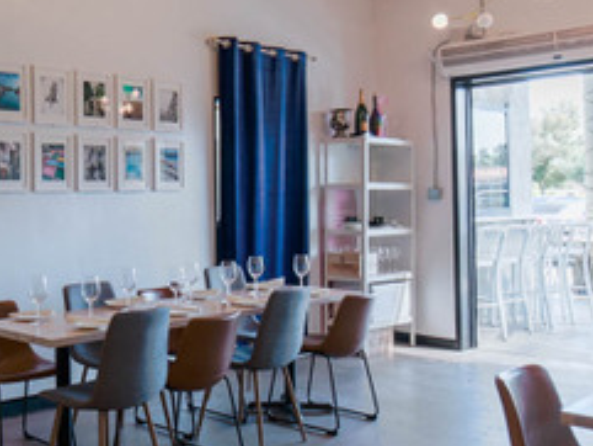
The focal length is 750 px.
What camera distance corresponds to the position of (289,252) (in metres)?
7.61

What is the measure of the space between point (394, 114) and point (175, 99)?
3016 millimetres

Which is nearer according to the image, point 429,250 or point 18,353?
point 18,353

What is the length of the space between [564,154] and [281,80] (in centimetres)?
563

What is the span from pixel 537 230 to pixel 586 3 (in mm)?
2734

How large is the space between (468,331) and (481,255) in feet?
3.05

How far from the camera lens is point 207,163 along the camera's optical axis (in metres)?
6.79

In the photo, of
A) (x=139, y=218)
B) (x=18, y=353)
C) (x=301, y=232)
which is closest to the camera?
(x=18, y=353)

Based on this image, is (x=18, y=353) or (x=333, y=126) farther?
(x=333, y=126)

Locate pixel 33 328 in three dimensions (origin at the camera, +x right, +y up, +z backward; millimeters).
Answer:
(-1368, -562, -3752)

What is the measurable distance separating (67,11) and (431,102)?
425 cm

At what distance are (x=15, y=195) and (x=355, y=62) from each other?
4.61 meters

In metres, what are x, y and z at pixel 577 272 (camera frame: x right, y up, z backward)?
(3.54, -0.64, -12.14)

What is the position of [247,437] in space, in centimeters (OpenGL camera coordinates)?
(-36, -137, -503)

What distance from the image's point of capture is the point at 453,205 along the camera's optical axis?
830 centimetres

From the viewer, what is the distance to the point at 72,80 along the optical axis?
542 centimetres

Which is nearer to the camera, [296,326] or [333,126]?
[296,326]

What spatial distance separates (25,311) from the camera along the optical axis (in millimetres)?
4553

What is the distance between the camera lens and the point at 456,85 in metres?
8.35

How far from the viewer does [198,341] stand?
417 centimetres

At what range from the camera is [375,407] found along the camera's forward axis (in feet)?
18.6

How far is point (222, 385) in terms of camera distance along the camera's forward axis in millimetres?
6473

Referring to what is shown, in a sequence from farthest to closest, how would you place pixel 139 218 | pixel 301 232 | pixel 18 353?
pixel 301 232, pixel 139 218, pixel 18 353
